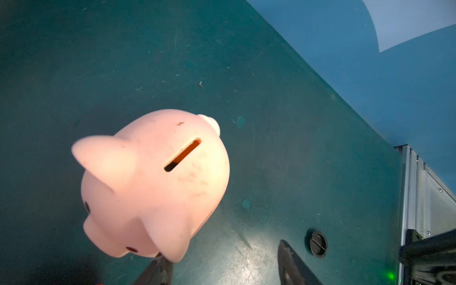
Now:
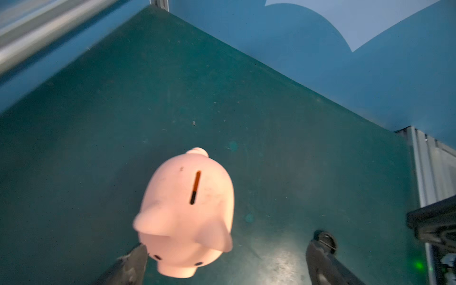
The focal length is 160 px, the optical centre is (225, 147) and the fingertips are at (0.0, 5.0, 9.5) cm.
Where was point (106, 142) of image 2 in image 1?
[90, 78]
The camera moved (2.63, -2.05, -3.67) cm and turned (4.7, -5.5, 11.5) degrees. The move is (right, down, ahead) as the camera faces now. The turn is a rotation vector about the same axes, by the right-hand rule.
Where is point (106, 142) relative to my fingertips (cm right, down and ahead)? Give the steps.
In image 1: (90, 78)
Lens distortion: small, but non-square pixels can throw off triangulation
Depth by eye ~ 23.3 cm
Right of the camera = (x - centre x) * depth / focal length = (106 - 225) * 23.3 / 160 = -17.3 cm
Down from the camera = (y - centre y) * depth / focal length = (142 - 147) * 23.3 / 160 = -0.7 cm
Offset = (right, down, depth) - fingertips = (-17.3, -0.7, 23.3) - (0.0, 5.0, 9.5) = (-17.3, -5.7, 13.8) cm
Between the fingers? no
